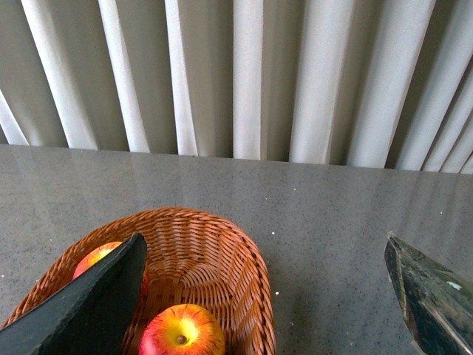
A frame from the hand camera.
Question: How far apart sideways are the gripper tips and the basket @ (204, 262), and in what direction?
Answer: left: 5.1 cm

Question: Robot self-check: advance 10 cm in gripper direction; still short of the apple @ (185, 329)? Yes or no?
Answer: no

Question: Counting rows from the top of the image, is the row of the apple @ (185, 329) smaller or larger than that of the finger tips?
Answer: larger

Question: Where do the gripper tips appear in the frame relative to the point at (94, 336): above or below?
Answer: above

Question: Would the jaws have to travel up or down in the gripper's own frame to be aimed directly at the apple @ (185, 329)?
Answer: down

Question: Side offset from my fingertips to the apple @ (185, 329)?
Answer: left: 5.2 cm

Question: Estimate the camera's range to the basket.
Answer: 39.2 cm

